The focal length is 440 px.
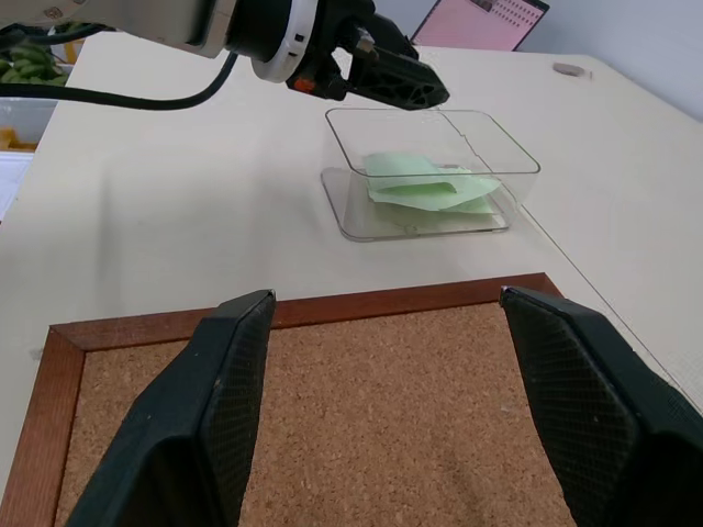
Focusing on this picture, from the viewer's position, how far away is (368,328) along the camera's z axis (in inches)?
9.60

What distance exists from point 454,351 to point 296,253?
0.403 feet

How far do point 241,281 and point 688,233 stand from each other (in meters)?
0.40

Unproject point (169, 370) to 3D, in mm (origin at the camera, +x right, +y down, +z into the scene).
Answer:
(-27, 17, 66)

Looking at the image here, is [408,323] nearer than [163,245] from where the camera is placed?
Yes

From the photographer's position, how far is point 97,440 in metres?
0.18

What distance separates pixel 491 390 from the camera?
224 millimetres

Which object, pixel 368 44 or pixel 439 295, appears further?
pixel 439 295

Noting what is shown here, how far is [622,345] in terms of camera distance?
0.07 m

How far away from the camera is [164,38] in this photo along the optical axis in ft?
0.70

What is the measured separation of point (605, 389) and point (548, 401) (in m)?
0.02

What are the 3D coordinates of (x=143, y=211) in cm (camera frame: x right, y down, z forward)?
(-14.5, -3.7, 30.5)

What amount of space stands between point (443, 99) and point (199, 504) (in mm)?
314

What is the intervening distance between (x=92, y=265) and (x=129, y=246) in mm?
25

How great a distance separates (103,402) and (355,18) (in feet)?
0.78

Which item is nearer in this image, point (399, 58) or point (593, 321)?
point (593, 321)

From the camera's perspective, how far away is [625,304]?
30.3cm

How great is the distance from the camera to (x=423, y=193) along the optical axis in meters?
0.33

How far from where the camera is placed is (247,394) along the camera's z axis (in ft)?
0.25

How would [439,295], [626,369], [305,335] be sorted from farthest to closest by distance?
[439,295]
[305,335]
[626,369]

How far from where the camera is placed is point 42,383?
19.3cm

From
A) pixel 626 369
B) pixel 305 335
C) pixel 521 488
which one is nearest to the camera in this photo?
pixel 626 369

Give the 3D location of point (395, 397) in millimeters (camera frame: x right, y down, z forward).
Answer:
(24, 67, 212)
